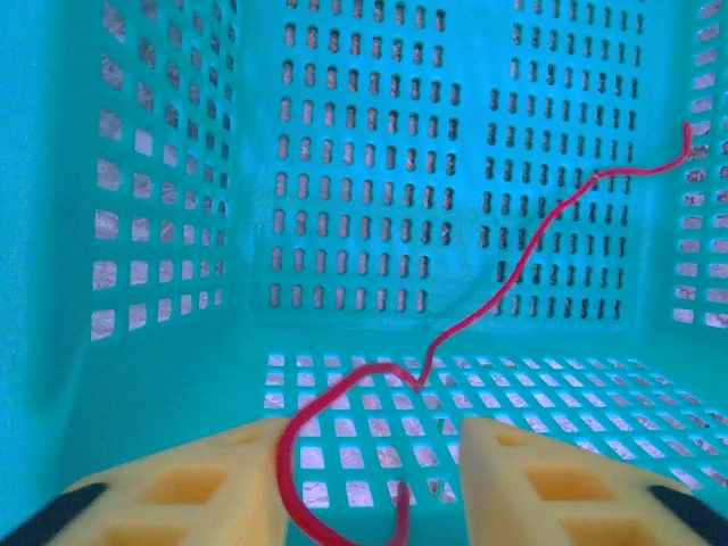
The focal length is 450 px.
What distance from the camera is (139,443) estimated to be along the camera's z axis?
0.347 ft

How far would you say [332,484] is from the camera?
11.3cm

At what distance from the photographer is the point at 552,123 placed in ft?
0.659

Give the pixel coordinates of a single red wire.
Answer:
(501, 290)

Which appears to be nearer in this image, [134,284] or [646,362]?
[134,284]

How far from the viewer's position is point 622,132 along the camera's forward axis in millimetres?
208

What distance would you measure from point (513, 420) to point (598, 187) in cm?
12.0

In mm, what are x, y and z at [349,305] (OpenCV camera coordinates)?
(-8, 13, 188)

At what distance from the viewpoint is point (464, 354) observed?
0.616 ft

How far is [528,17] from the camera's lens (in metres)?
0.197

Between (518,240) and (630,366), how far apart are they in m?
0.074

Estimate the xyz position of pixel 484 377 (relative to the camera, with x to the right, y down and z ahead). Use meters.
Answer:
(0.045, 0.041, 0.175)

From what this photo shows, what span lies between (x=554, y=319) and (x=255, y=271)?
136mm

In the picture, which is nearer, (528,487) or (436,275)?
(528,487)

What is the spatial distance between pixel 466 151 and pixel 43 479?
177 millimetres

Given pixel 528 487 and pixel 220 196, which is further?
pixel 220 196

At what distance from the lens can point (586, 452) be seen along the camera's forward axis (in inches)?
2.92

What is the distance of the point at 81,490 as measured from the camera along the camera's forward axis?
0.063 m
